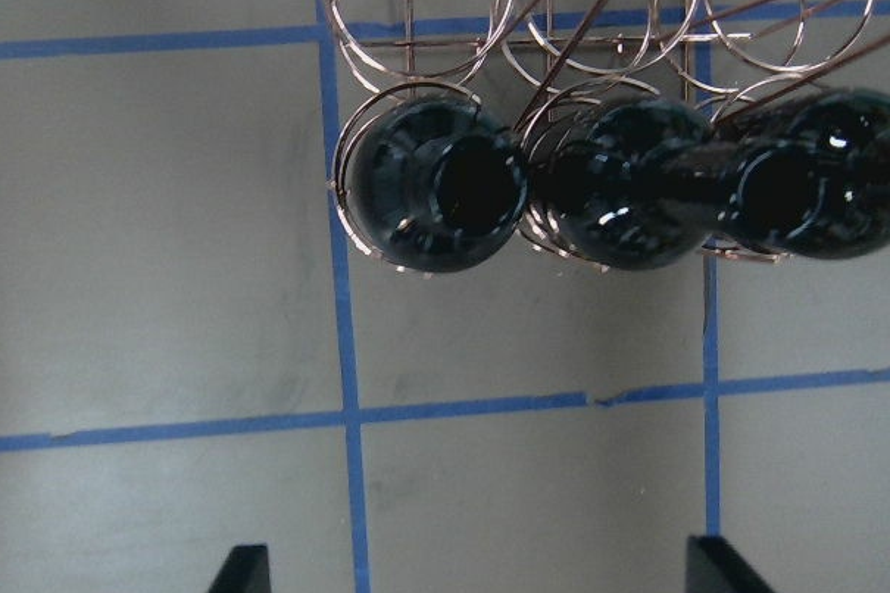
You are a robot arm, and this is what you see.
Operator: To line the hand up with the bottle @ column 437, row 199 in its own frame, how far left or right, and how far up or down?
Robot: 8mm left, then 84mm up
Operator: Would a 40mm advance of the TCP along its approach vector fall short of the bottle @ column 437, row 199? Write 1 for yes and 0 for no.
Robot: 0
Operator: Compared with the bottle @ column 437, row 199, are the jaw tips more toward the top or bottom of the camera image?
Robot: bottom
